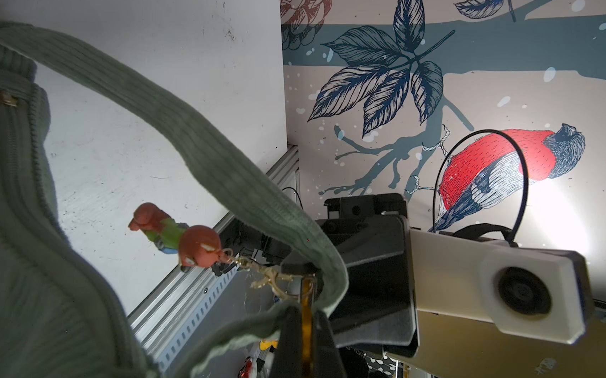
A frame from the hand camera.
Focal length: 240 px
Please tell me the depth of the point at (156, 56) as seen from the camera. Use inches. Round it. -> 11 in.
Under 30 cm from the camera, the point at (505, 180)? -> No.
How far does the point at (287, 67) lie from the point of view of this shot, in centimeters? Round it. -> 64 cm.
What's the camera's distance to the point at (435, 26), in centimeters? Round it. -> 48 cm.
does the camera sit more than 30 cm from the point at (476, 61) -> Yes.
